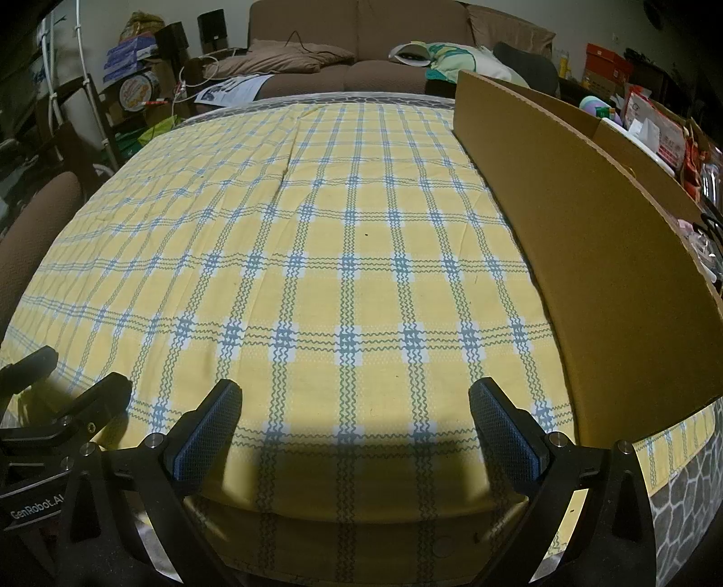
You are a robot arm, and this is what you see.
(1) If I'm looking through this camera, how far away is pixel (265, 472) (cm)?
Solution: Roughly 8.5 centimeters.
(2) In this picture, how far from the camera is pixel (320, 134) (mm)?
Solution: Roughly 279 millimeters.
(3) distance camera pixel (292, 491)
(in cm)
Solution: Roughly 8.1 centimeters.
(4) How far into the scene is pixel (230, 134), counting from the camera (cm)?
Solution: Roughly 30.2 centimeters.
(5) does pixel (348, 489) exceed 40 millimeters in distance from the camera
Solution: Yes.
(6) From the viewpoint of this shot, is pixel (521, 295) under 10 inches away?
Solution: Yes.
